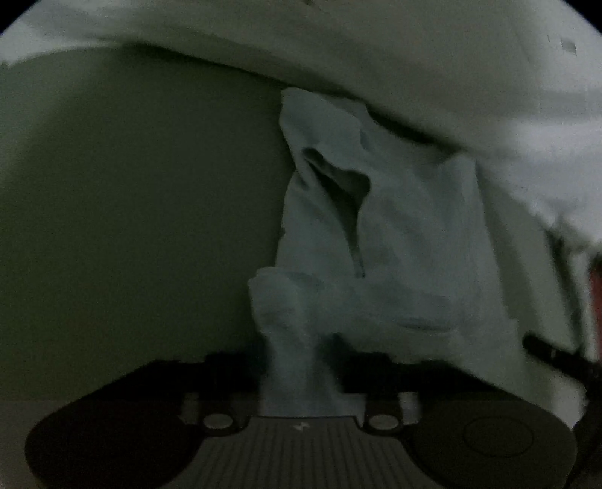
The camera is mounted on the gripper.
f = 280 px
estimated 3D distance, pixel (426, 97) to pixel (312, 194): 27.6 centimetres
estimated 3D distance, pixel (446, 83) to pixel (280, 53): 24.1 centimetres
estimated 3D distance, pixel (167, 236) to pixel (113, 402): 15.0 centimetres
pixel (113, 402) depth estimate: 6.0 centimetres
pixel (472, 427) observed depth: 5.1 centimetres
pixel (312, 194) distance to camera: 24.2 centimetres
